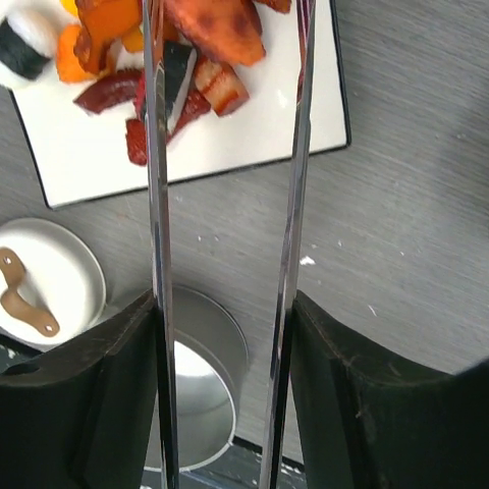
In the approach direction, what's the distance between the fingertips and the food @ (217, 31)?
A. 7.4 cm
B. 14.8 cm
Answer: B
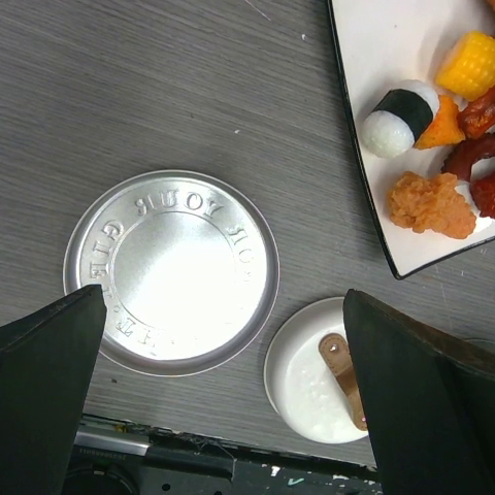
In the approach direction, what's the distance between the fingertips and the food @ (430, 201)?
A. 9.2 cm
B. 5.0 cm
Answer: A
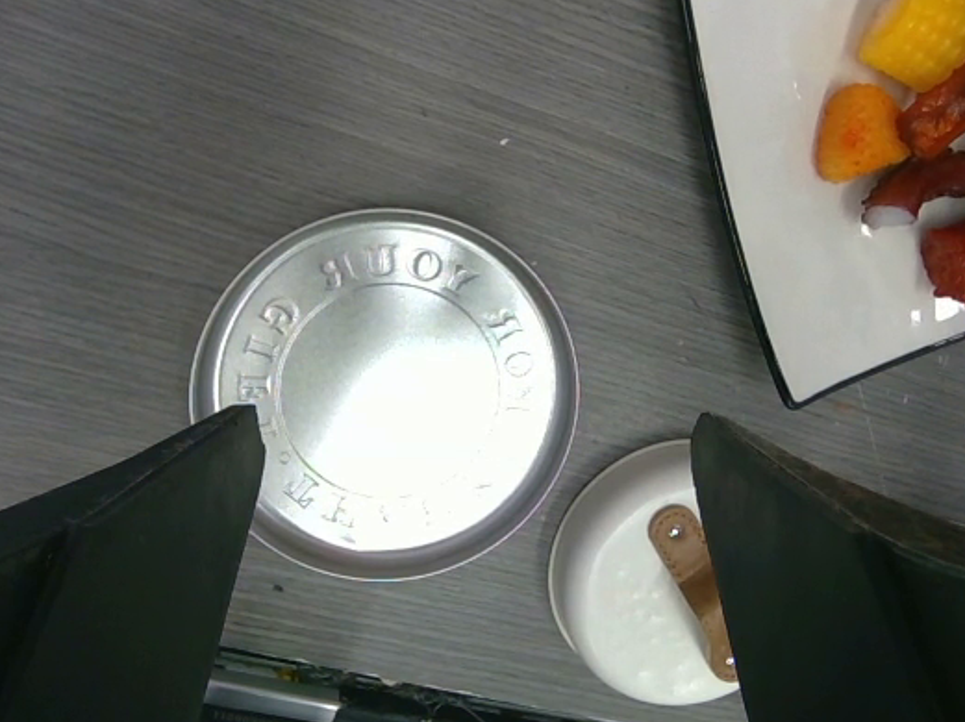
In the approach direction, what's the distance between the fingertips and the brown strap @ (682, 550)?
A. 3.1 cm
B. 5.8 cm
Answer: A
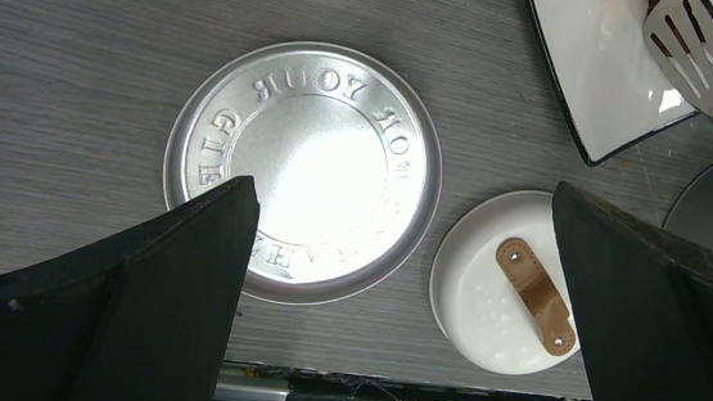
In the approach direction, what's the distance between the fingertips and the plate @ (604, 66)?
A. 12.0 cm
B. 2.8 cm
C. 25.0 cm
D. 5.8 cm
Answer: A
